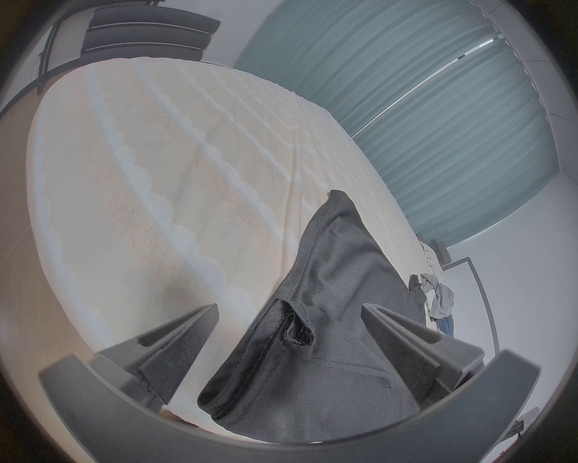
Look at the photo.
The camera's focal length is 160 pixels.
**Question:** Find the distance between pixel (394,180) and the camera.
a: 134 cm b: 88 cm
**Answer:** a: 134 cm

**Question:** Estimate how far from the lens pixel (356,174) is.
a: 75 cm b: 48 cm
**Answer:** b: 48 cm

**Question:** From pixel (274,188), how far is pixel (152,266)?
a: 4 cm b: 27 cm c: 7 cm d: 14 cm
**Answer:** d: 14 cm

**Question:** How far is pixel (152,266) from me, looking through this camera?
a: 11 cm b: 17 cm c: 7 cm d: 25 cm
**Answer:** c: 7 cm

**Question:** How far apart are pixel (356,174) and pixel (190,165) in real space, point to point?
a: 50 cm b: 85 cm
**Answer:** a: 50 cm

**Question:** Looking at this photo, what's the depth of pixel (240,339)?
a: 9 cm b: 26 cm c: 15 cm d: 5 cm
**Answer:** a: 9 cm

